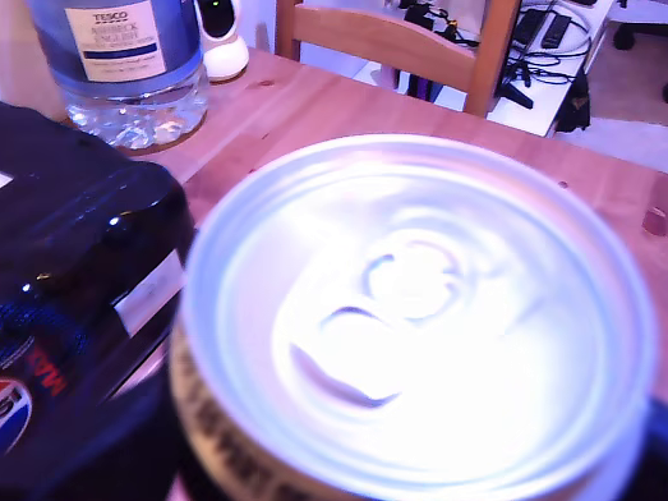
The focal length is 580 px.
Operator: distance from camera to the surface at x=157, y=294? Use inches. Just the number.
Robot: 16.9
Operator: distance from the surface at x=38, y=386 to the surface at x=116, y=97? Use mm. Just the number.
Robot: 308
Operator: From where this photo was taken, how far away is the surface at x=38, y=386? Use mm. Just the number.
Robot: 362
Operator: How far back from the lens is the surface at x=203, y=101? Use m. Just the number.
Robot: 0.645
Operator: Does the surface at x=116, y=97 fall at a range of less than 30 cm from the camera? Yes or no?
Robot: no
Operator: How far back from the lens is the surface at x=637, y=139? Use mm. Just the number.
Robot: 1807
